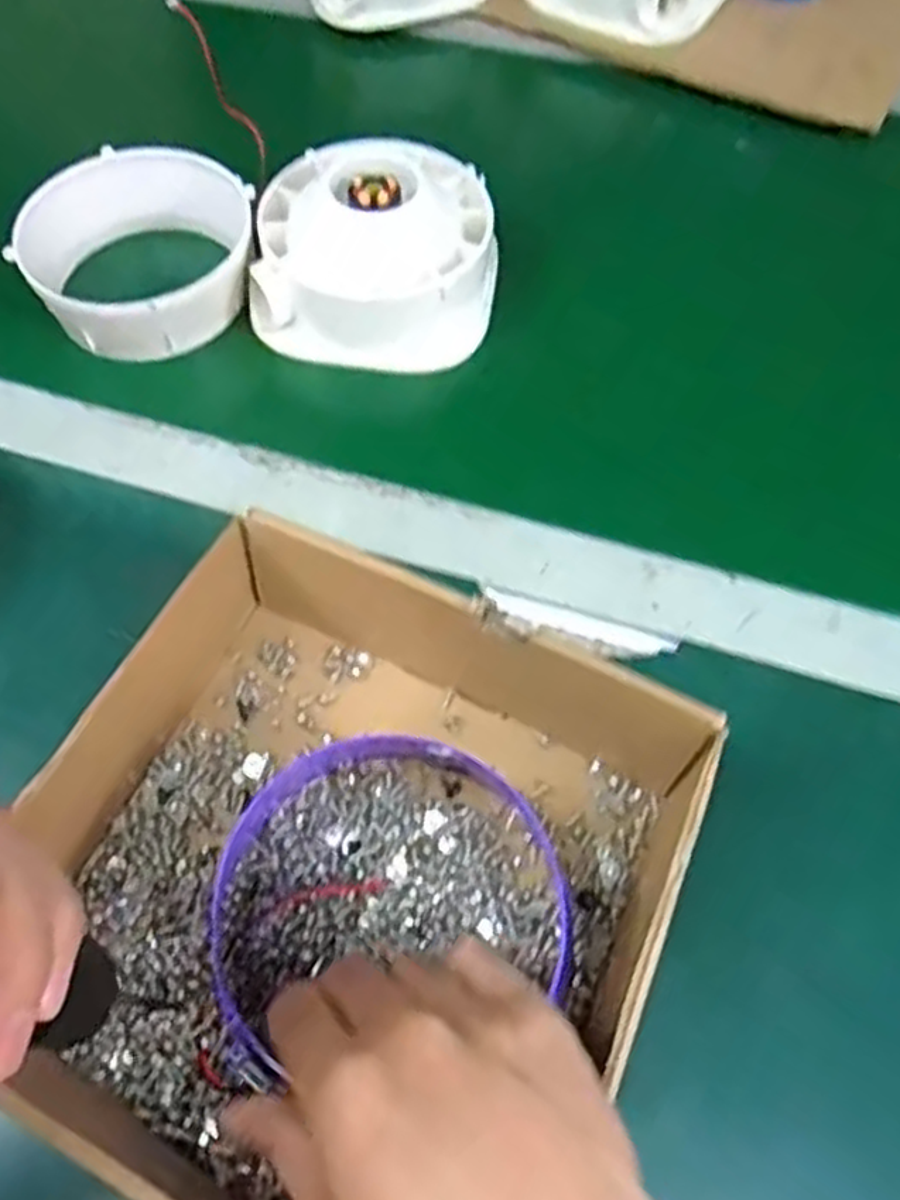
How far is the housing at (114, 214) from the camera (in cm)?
52.0
